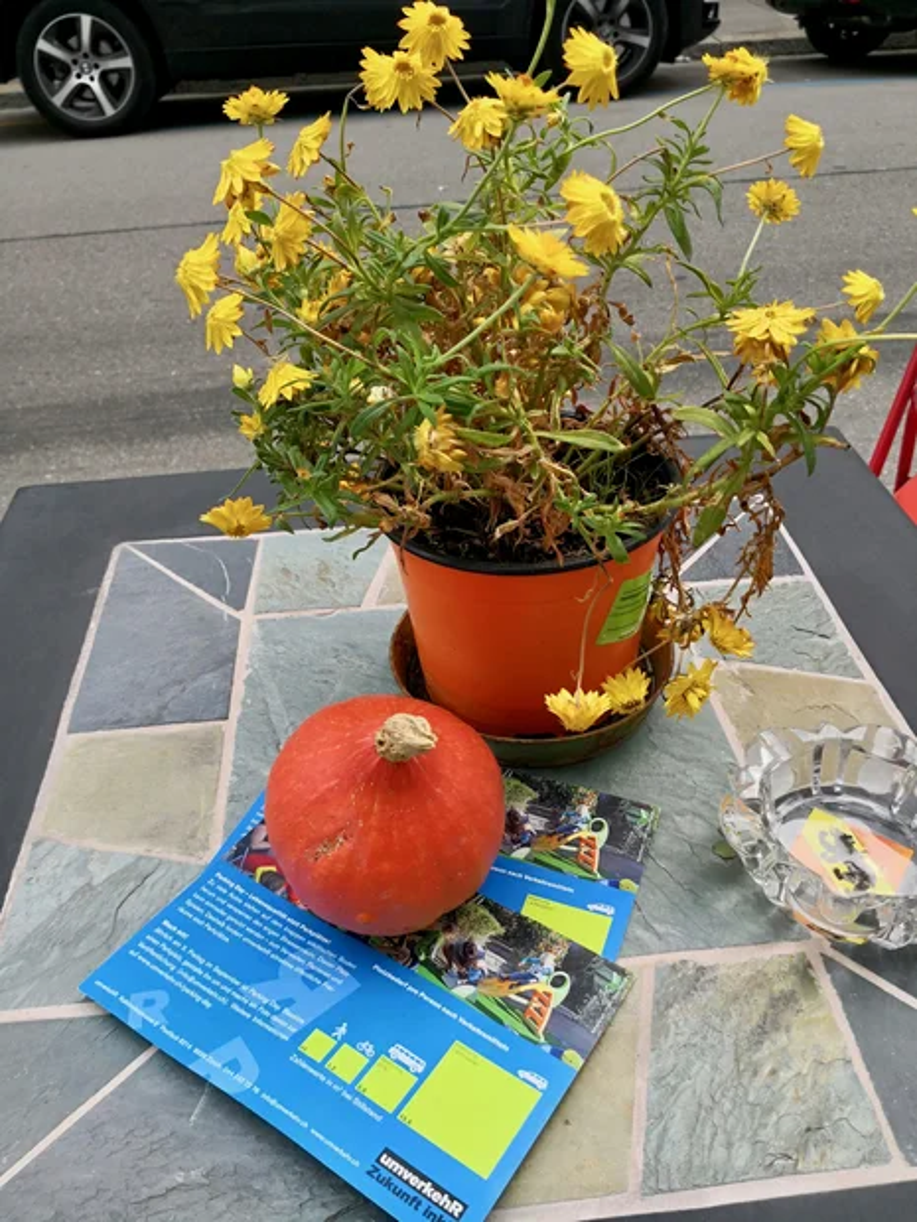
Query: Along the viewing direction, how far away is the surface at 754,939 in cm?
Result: about 82.4 centimetres
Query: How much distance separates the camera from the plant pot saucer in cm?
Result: about 89.7 centimetres
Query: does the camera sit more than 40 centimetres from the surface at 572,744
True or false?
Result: true
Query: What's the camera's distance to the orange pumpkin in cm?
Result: about 79.3 centimetres
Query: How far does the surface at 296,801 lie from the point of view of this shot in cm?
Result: about 80.9 centimetres
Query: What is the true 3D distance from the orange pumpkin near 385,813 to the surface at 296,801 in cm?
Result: about 5.0 centimetres
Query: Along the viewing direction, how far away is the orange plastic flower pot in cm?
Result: about 85.6 centimetres
